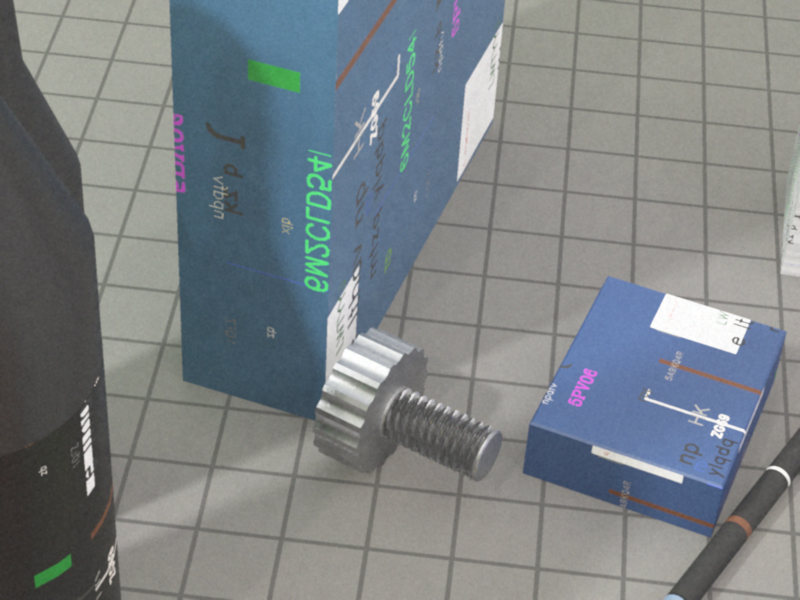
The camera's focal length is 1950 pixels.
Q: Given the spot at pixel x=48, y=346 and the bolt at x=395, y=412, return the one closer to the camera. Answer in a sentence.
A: The spot at pixel x=48, y=346 is in front.
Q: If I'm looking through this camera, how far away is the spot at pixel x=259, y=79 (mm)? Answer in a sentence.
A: It's about 610 millimeters away.
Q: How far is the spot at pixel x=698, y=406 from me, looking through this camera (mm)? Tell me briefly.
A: Somewhere near 681 millimeters.
